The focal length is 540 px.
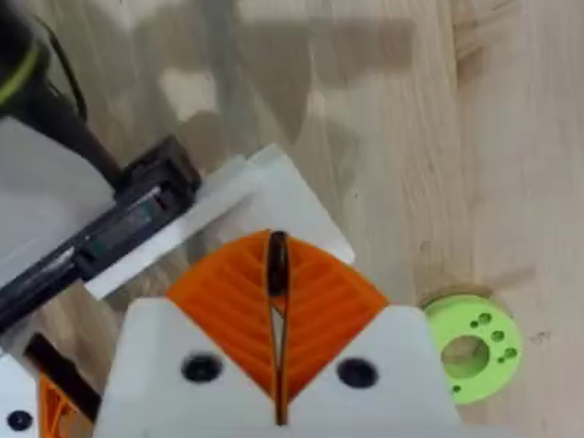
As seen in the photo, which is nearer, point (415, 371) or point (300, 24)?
point (415, 371)

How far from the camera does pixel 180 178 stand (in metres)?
0.188

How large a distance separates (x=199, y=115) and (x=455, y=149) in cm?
17.8

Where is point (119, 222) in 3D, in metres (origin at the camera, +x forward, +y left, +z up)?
(0.182, 0.059, -0.001)

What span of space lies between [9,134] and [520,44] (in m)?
0.332

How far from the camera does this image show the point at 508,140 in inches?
15.01

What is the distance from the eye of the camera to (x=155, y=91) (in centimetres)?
35.1

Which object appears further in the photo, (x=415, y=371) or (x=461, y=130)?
(x=461, y=130)

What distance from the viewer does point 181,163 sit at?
7.73 inches

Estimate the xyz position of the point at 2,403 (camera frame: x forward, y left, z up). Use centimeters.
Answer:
(21.1, 11.7, -7.5)

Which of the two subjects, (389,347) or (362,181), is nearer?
(389,347)

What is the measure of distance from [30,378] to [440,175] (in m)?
0.289

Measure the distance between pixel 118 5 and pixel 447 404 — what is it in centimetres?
30.7

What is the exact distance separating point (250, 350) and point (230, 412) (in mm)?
26

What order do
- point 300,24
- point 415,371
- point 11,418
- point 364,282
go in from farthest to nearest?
point 300,24
point 11,418
point 364,282
point 415,371

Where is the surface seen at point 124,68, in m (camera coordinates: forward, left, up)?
(0.345, 0.109, 0.098)

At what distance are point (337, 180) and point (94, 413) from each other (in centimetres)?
22.1

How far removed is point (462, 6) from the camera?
0.351 m

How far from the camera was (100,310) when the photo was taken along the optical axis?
401 millimetres

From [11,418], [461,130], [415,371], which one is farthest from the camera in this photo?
[461,130]

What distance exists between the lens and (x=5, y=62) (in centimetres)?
8.2

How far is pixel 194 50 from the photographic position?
0.346 m

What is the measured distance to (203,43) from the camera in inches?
13.57
